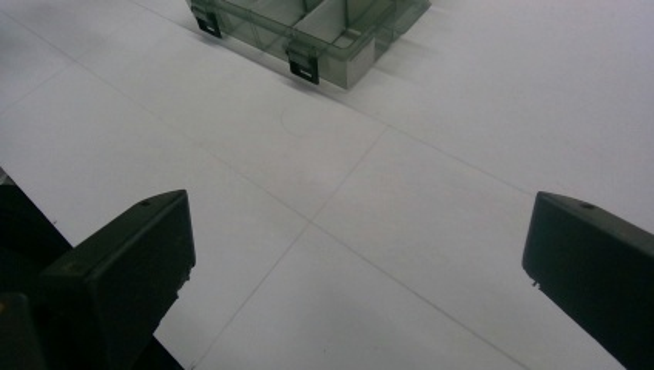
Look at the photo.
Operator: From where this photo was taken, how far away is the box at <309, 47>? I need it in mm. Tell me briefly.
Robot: The camera sees the box at <309, 47> at a depth of 244 mm.
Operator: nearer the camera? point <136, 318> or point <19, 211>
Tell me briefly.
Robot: Between point <136, 318> and point <19, 211>, the lens is nearest to point <136, 318>.
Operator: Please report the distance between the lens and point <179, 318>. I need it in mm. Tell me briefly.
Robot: Measured from the camera, point <179, 318> is 200 mm away.
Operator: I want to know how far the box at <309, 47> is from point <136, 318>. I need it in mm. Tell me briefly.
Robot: From the box at <309, 47> to point <136, 318> it is 220 mm.
